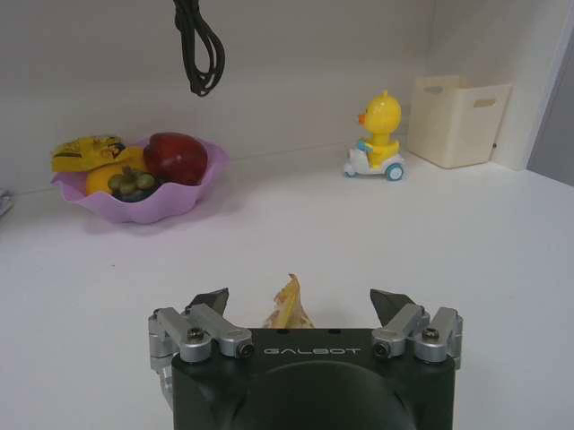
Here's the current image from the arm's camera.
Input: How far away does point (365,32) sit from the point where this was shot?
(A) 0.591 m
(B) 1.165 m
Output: (A) 0.591 m
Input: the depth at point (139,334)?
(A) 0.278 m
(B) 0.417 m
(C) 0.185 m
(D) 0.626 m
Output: (A) 0.278 m
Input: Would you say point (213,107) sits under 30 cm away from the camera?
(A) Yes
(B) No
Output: (B) No
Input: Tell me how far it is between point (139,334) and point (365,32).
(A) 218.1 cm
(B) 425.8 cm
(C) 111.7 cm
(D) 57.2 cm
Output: (D) 57.2 cm
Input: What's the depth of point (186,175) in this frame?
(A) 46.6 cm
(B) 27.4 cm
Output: (A) 46.6 cm
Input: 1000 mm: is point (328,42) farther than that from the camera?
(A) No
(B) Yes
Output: (A) No
